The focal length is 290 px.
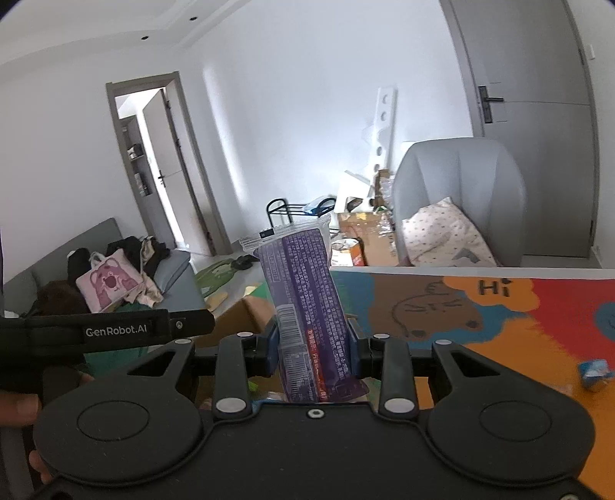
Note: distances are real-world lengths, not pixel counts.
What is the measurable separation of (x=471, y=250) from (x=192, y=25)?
2967 mm

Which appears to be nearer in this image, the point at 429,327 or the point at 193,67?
the point at 429,327

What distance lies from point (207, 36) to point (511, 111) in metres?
2.723

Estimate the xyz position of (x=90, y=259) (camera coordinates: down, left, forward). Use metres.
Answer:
(0.039, 1.477, 1.451)

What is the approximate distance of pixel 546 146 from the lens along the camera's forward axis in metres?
1.246

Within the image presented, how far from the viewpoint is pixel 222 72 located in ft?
7.309

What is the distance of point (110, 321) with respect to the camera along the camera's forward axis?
0.123m

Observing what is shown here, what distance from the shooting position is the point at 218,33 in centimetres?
202.2

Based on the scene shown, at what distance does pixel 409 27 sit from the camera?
134.3 centimetres

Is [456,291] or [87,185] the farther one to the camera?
[87,185]

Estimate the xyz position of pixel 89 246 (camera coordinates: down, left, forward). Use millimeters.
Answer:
(-52, 1762, 1721)

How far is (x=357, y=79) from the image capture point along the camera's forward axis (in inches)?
67.28

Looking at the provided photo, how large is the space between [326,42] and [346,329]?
2190 millimetres

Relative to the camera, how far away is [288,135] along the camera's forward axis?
7.276 ft

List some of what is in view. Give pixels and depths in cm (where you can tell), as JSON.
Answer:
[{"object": "tall purple snack packet", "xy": [308, 304], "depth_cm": 12.6}, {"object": "small blue wrapper", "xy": [596, 371]}, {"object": "sofa", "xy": [177, 274], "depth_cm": 157.2}, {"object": "mat", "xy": [519, 354], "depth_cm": 26.1}]

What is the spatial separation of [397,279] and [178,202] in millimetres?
3197

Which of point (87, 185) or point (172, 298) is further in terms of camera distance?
point (87, 185)

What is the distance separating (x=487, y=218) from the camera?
2.797 ft
